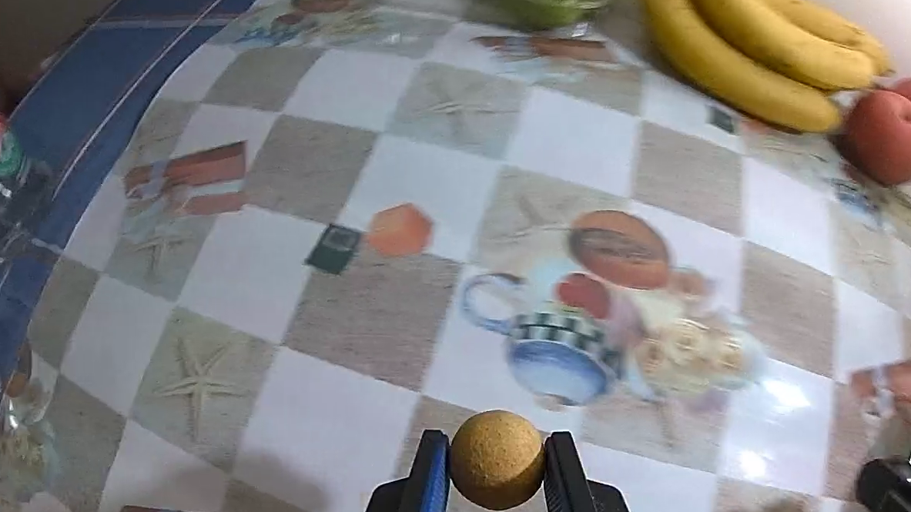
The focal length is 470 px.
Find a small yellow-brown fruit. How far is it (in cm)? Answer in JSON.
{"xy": [497, 446], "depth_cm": 10.9}
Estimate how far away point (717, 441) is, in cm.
19.0
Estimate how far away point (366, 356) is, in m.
0.196
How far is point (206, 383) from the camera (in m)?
0.186
